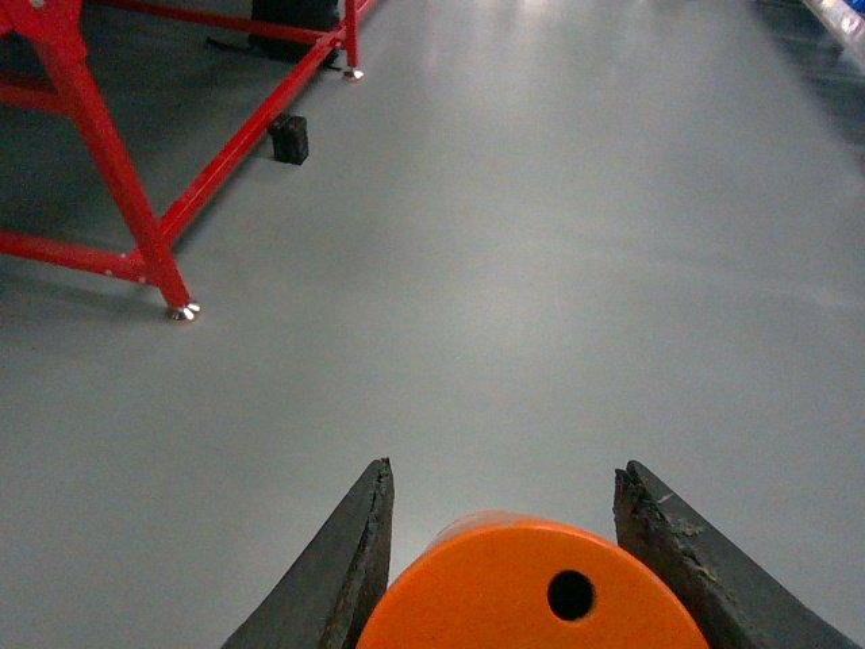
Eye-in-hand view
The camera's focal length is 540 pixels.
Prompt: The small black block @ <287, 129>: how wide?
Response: ~111 millimetres

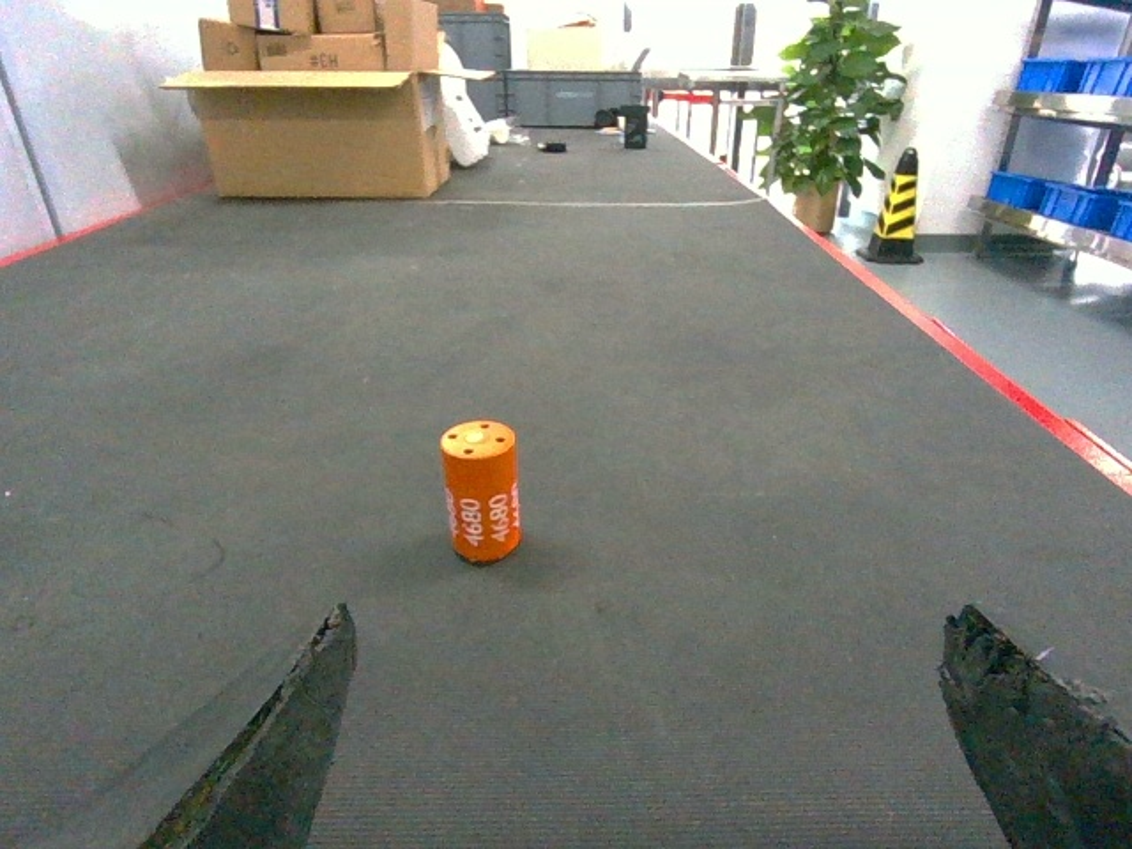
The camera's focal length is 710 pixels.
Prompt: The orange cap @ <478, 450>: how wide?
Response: ~42 millimetres

